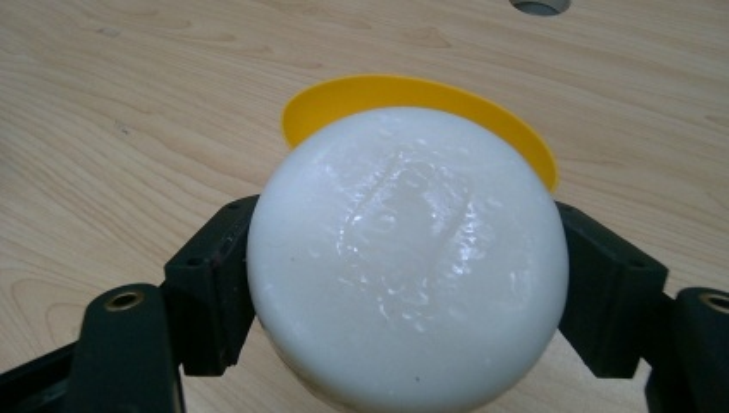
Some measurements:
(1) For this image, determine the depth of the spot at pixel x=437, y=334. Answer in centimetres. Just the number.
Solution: 6.3
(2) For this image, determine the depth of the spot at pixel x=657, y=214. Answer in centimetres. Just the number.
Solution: 20.3
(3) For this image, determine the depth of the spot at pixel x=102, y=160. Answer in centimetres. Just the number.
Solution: 24.6
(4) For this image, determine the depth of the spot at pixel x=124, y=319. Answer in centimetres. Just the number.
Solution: 5.9
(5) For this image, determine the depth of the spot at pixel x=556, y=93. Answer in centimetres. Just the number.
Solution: 25.5
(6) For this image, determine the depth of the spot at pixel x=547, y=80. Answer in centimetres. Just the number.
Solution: 26.2
